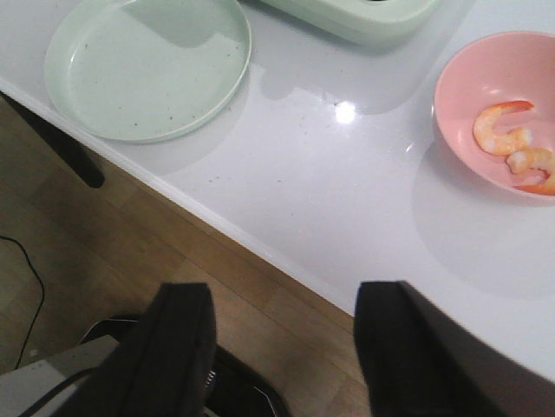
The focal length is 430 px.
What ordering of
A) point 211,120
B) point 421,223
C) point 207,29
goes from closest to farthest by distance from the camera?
point 421,223
point 211,120
point 207,29

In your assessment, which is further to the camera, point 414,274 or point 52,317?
point 52,317

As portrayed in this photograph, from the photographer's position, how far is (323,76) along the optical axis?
0.386 metres

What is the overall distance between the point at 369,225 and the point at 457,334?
0.801 ft

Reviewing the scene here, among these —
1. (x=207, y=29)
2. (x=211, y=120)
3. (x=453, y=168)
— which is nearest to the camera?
(x=453, y=168)

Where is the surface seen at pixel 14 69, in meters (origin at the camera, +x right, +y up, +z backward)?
(-0.251, 0.124, -0.415)

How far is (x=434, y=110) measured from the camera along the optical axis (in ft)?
0.969

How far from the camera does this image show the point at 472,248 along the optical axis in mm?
319

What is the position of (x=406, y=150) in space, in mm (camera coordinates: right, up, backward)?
(108, 39, -353)

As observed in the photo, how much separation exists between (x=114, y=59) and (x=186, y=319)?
37.1 centimetres

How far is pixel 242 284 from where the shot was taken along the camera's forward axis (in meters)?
1.106

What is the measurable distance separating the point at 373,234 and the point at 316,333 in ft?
2.557

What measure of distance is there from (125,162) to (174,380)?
315 millimetres

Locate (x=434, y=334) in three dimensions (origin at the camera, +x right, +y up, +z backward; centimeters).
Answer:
(3.3, -2.8, -9.0)

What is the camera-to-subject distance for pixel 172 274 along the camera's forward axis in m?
1.132

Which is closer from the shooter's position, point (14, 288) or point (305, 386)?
point (305, 386)

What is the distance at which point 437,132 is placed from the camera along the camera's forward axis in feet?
0.978

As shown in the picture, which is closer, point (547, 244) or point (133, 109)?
point (547, 244)

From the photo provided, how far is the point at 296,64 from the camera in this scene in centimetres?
39.2

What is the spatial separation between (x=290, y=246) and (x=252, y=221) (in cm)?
3.7

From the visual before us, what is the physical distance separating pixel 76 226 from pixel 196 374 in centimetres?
124.4

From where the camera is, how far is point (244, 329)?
106.4cm

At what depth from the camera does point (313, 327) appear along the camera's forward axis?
41.44 inches
